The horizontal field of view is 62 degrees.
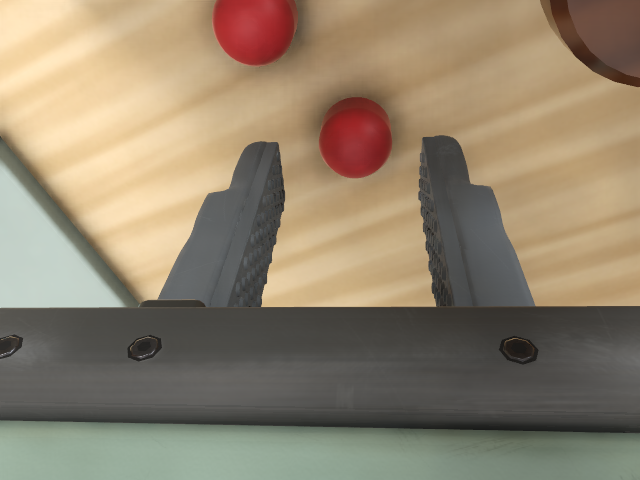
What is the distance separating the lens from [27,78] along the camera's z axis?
0.186 metres

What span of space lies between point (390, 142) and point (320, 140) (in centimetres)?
2.3

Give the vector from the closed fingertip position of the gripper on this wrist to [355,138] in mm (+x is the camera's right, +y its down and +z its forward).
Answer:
(2, -10, 4)

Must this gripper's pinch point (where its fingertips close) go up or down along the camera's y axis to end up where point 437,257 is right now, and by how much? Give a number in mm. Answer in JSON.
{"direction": "down", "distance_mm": 25}

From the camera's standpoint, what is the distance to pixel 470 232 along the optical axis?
0.113 m

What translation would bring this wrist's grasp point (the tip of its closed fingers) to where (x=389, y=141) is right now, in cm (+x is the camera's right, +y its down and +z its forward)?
(1.3, -1.0, 1.0)

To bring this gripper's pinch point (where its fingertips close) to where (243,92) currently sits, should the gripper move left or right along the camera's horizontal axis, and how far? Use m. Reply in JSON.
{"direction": "left", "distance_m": 0.035}

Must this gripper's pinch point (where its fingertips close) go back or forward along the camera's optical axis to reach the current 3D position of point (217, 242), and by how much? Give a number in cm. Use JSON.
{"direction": "back", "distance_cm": 4.6}

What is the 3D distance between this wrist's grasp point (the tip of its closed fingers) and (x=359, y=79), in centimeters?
3.5

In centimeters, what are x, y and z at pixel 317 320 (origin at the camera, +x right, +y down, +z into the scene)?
(0.0, 1.2, 7.7)

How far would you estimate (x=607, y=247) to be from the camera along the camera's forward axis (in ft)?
0.684

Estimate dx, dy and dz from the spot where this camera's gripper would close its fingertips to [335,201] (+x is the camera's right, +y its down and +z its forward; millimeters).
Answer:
(-3, 7, 43)

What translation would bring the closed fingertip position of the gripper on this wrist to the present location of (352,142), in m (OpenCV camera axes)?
(0.001, -0.009, 0.004)

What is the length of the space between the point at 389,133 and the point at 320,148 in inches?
0.90

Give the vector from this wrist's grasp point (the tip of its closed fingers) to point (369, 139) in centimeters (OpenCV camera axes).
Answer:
(0.6, -1.0, 0.5)

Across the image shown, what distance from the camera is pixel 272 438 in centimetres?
6.1

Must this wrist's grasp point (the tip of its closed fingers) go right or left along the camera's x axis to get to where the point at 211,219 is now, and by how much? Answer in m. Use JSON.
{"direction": "left", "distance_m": 0.034}

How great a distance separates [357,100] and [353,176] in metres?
0.025

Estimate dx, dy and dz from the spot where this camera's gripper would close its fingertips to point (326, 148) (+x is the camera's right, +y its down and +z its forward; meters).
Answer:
(-0.007, -0.008, 0.009)

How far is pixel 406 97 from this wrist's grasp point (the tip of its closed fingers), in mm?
37
